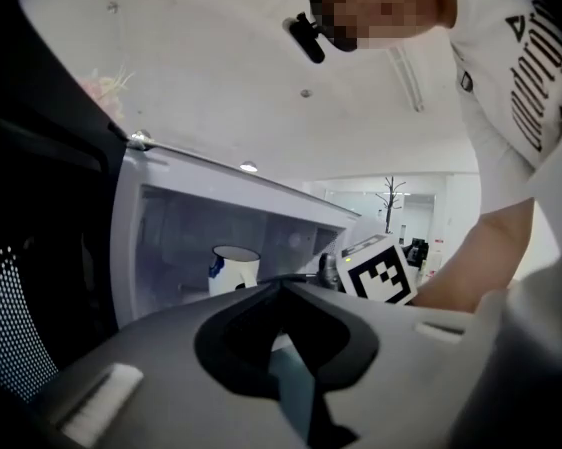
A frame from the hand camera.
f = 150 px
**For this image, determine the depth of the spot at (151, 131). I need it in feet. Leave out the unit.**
15.0

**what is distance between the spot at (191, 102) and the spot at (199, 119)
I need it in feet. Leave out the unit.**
2.8

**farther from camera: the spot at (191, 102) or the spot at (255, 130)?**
spot at (255, 130)

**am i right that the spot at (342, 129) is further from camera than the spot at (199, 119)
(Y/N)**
N

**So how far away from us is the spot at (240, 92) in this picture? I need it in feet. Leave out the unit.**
8.9

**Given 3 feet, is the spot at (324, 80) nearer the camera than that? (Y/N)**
N

